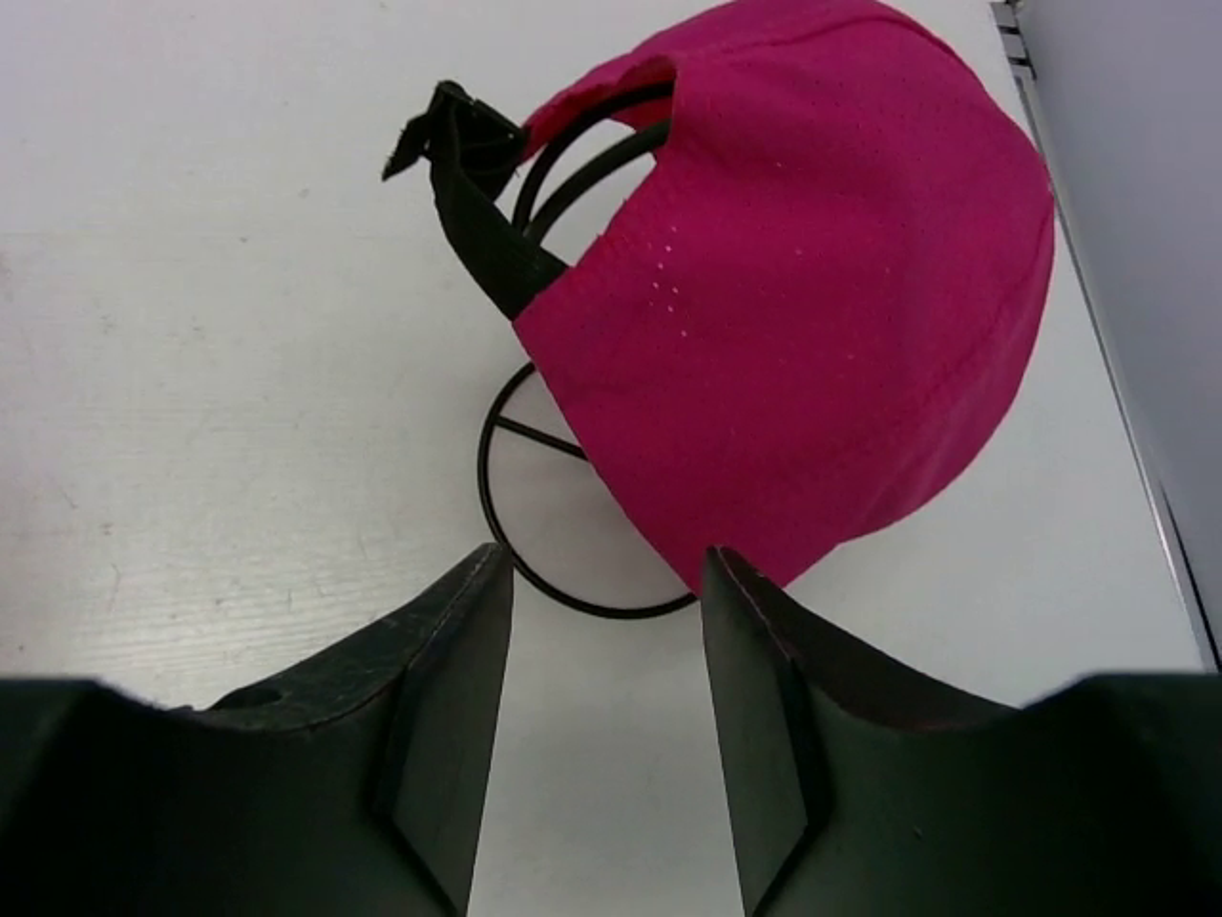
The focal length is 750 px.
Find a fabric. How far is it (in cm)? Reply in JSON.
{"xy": [787, 344], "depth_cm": 15.4}
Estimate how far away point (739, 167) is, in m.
0.148
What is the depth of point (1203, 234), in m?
0.481
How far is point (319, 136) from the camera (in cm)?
39.1
